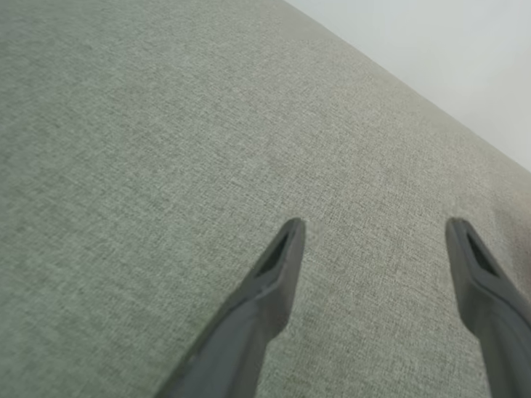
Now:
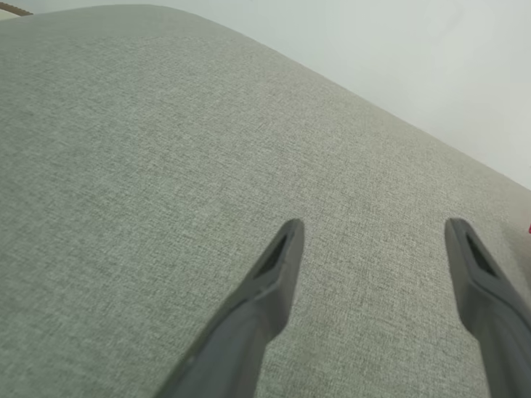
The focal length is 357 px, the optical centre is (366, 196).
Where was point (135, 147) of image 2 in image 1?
[174, 98]
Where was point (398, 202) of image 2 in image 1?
[418, 183]
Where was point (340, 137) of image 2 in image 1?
[366, 114]
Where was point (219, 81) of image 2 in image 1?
[253, 46]
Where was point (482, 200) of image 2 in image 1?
[497, 192]
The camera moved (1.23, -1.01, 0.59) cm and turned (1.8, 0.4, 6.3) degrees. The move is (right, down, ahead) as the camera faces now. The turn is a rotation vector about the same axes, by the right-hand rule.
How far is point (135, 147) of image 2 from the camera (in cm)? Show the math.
In image 1: (174, 98)
Lens distortion: small
Corrected for the turn = (174, 98) rotated by (-1.8, -0.4, -6.3) degrees = (163, 131)
Disparity in x = 163 - 135 = 28 px
Pixels from centre = 163 - 366 = -203 px
Depth = (focal length × move right - pixels from centre × move ahead) / disparity = (357 × 1.23 - (-203) × 0.59) / 28 = (439.11 - (-119.77)) / 28 = 558.88 / 28 = 20.0 cm
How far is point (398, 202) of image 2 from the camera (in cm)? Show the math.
In image 1: (418, 183)
Lens distortion: small
Corrected for the turn = (418, 183) rotated by (-1.8, -0.4, -6.3) degrees = (414, 189)
Disparity in x = 414 - 398 = 16 px
Pixels from centre = 414 - 366 = 48 px
Depth = (focal length × move right - pixels from centre × move ahead) / disparity = (357 × 1.23 - 48 × 0.59) / 16 = (439.11 - 28.32) / 16 = 410.79 / 16 = 25.7 cm
